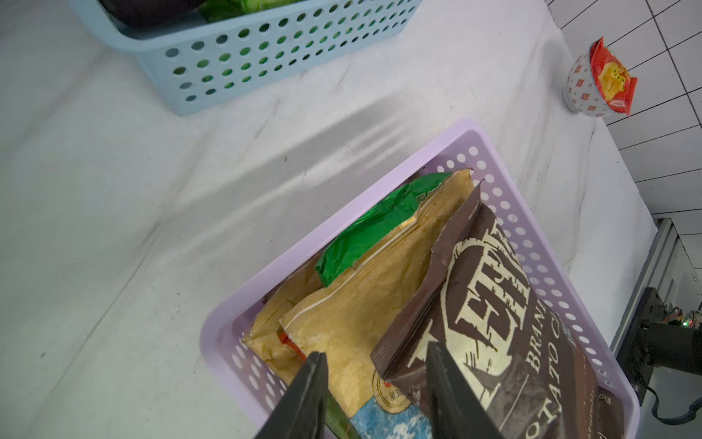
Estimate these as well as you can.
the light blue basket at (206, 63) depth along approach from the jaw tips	5 inches
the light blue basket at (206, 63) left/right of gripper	left
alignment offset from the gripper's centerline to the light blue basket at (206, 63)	left 4 inches, up 4 inches
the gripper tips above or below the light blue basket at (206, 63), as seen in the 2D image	below
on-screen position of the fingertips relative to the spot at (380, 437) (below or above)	above
